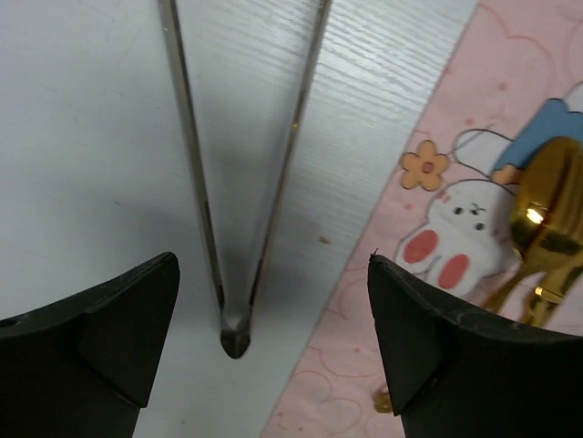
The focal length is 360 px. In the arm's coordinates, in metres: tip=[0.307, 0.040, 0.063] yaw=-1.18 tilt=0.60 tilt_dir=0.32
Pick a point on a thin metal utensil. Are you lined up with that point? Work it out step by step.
Thin metal utensil: pixel (235, 338)
Spot straight below the gripper: (271, 226)
Error right in the image ≈ -0.021 m
Error up in the image ≈ -0.068 m
Image right, in the arm's axes = (cos(yaw), sin(yaw)) = (cos(-1.18), sin(-1.18)) = (0.381, -0.925)
Image up, in the arm's axes = (-sin(yaw), cos(yaw)) = (0.925, 0.381)
Move = error right · image right + error up · image up = -0.021 · (0.381, -0.925) + (-0.068) · (0.925, 0.381) = (-0.071, -0.006) m
Target = tip + move = (0.307, 0.040) + (-0.071, -0.006) = (0.236, 0.034) m
Length of the move = √((-0.071)² + (-0.006)²) = 0.071 m
Lined up (within 0.02 m)? 0.071 ≥ 0.02, so no
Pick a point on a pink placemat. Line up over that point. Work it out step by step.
Pink placemat: pixel (508, 93)
Spot straight below the gripper: (271, 226)
Error right in the image ≈ 0.118 m
Error up in the image ≈ 0.070 m
Image right, in the arm's axes = (cos(yaw), sin(yaw)) = (cos(-1.18), sin(-1.18)) = (0.381, -0.925)
Image up, in the arm's axes = (-sin(yaw), cos(yaw)) = (0.925, 0.381)
Move = error right · image right + error up · image up = 0.118 · (0.381, -0.925) + 0.070 · (0.925, 0.381) = (0.110, -0.082) m
Target = tip + move = (0.307, 0.040) + (0.110, -0.082) = (0.417, -0.042) m
Length of the move = √(0.110² + (-0.082)²) = 0.137 m
Lined up to begin with (within 0.02 m)? 0.137 ≥ 0.02, so no
